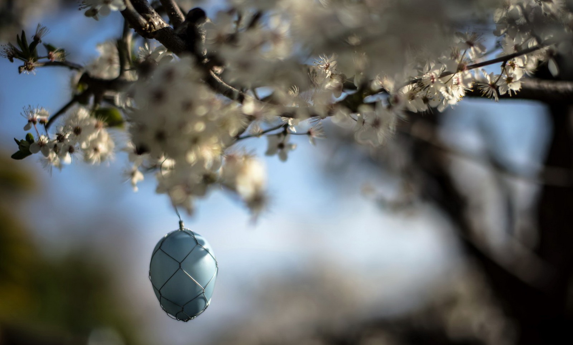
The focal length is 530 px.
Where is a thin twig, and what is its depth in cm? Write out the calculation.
Pixel: (486, 63)
Edges: (402, 86), (547, 45)
Span in the image = sqrt((547 - 402)^2 + (86 - 45)^2) = 151 px
True span ≈ 8.8 cm
Distance = focal length * true span / span in the image = 530 * 8.8 / 151 = 30.9 cm
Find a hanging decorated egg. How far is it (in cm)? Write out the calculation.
Pixel: (183, 273)
Edges: (181, 223), (184, 320)
Span in the image = sqrt((184 - 181)^2 + (320 - 223)^2) = 97 px
True span ≈ 6.4 cm
Distance = focal length * true span / span in the image = 530 * 6.4 / 97 = 35.0 cm
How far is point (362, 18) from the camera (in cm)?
22.2
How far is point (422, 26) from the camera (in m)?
0.220
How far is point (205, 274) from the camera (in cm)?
35.1
